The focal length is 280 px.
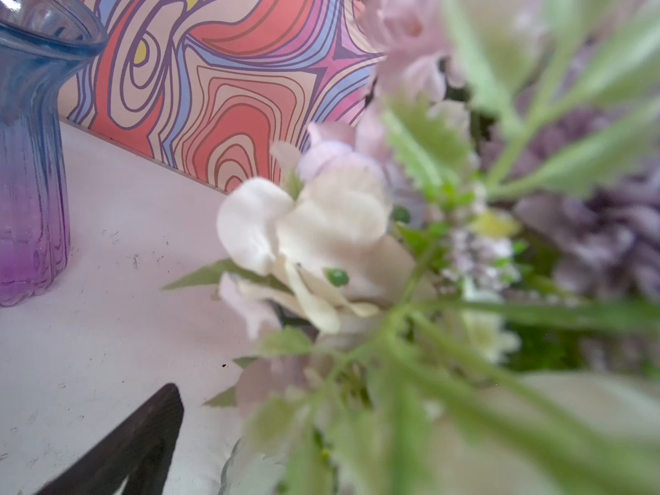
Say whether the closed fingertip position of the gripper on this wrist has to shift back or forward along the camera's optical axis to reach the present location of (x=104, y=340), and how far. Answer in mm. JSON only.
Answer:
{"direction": "forward", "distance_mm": 152}

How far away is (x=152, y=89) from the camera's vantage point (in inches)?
16.57

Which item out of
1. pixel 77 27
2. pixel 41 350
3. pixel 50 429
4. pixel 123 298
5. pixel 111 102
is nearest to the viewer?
pixel 77 27

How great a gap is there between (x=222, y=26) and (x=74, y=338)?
0.423 meters

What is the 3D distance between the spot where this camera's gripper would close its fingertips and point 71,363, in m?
0.251

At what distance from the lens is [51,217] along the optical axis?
0.202 metres

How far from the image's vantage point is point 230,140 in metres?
0.500

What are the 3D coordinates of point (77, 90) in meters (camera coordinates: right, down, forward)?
(-0.383, -0.223, 0.395)

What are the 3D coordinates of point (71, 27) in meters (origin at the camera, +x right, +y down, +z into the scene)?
(-0.163, -0.130, 0.164)

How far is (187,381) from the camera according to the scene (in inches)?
10.67

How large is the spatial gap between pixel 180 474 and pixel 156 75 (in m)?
0.488

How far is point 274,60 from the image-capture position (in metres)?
0.444

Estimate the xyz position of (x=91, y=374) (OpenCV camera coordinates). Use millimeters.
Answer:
(-204, 101, 226)

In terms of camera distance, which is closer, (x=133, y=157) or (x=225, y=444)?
(x=225, y=444)

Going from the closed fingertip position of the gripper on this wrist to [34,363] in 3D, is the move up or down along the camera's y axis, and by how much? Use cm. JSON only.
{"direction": "down", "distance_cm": 3.7}

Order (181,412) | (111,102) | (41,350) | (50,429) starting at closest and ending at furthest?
(181,412) → (50,429) → (41,350) → (111,102)

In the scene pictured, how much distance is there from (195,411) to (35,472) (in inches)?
4.25

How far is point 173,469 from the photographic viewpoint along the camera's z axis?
22.3cm

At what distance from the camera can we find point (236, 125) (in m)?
0.487

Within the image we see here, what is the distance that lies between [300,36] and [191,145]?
0.835ft

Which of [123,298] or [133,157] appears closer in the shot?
[123,298]

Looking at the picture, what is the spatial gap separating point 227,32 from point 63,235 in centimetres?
35.3

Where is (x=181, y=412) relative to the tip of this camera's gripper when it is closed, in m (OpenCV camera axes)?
(-0.048, 0.006, 0.001)

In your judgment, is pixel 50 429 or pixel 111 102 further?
pixel 111 102

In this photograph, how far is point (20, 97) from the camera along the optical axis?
0.464 feet

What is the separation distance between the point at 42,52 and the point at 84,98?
38.5 centimetres

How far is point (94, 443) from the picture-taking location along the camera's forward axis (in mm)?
203
